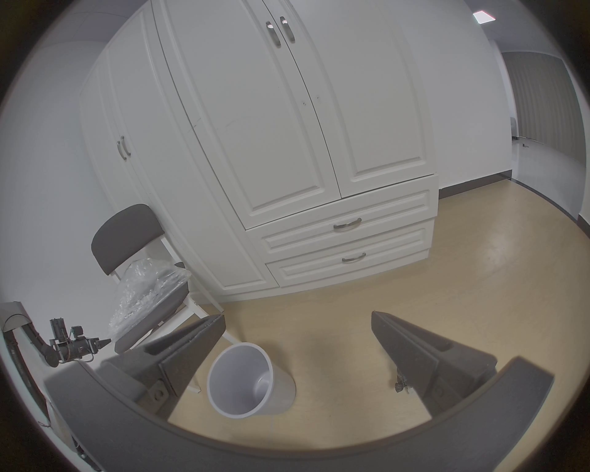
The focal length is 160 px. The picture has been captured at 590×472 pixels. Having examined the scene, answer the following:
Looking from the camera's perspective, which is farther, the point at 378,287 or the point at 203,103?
the point at 378,287

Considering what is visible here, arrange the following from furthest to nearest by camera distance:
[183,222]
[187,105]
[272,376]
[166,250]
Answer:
[166,250] > [183,222] > [187,105] > [272,376]

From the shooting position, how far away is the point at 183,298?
1.395ft

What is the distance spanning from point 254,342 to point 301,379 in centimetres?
29.5

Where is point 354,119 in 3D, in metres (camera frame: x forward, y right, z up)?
(0.408, 0.186, 0.362)

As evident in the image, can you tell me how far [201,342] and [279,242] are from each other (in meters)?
0.595

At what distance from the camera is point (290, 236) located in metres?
0.635

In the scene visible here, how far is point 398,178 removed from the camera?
1.601ft

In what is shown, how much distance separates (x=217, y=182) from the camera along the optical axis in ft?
1.766

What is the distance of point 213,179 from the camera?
1.749ft

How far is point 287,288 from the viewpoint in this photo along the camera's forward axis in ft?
2.742

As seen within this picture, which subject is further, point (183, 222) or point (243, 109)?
point (183, 222)

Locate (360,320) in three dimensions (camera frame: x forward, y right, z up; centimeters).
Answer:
(59.0, 27.4, -35.1)

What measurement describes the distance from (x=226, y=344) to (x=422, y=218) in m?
1.101

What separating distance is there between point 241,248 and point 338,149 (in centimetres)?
55.9

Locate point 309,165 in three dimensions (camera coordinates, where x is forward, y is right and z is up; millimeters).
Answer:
(498, 49, 233)

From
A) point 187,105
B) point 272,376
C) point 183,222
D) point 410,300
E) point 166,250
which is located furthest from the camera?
point 166,250

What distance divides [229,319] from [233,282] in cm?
24.0

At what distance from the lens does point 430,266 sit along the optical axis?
641 mm

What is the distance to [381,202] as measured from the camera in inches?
20.95

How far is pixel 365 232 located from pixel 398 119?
42.7 cm

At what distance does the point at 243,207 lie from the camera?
0.590 meters
